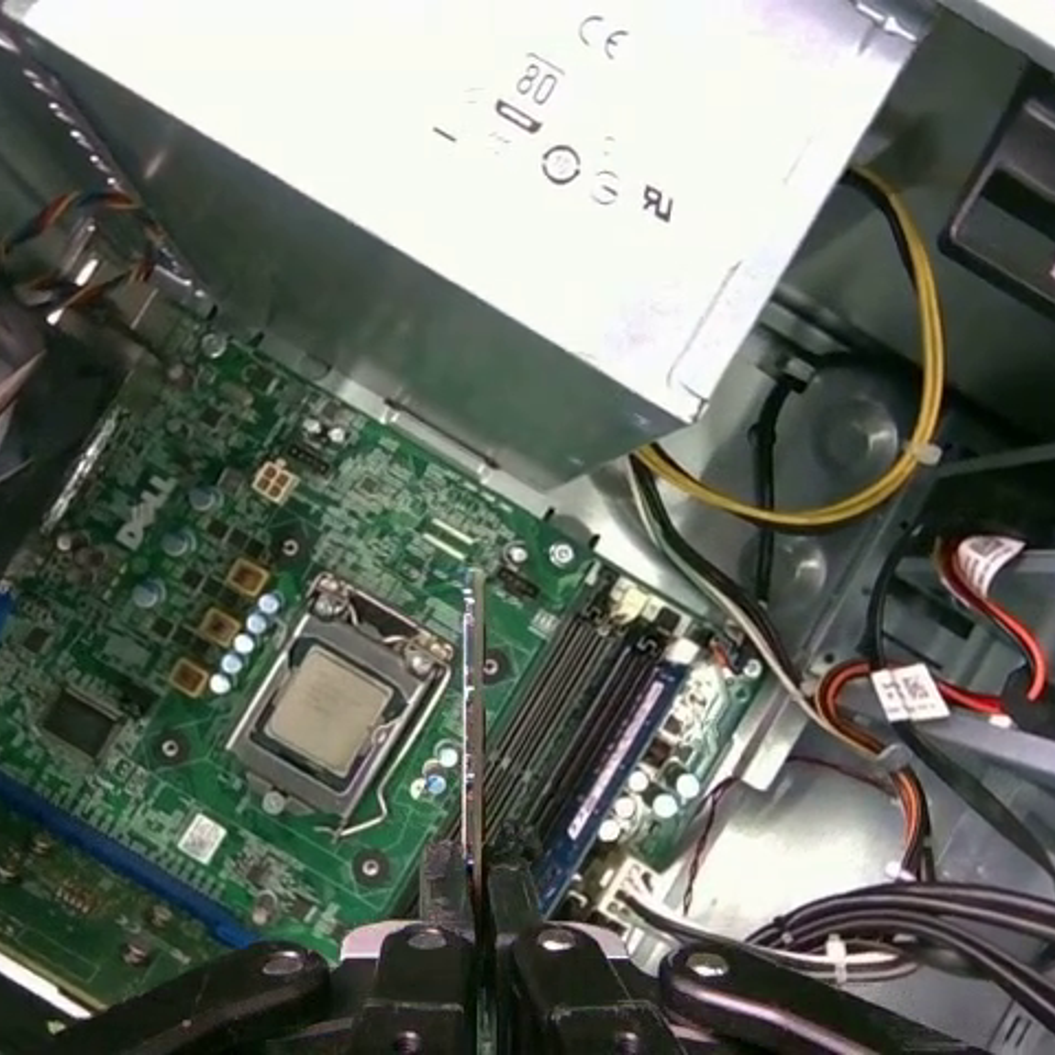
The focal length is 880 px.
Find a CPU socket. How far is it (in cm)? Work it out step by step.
Position in the image: (359, 671)
Edge pixels: (290, 798), (394, 609)
Size in pixels = √((394 - 290)² + (798 - 609)²) = 216 px
Real size ≈ 6.8 cm
Distance from the camera = focal length × real size / size in pixels = 880 × 6.8 / 216 = 27.7 cm
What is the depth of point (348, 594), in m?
0.28
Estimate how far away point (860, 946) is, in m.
0.23
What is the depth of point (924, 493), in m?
0.29
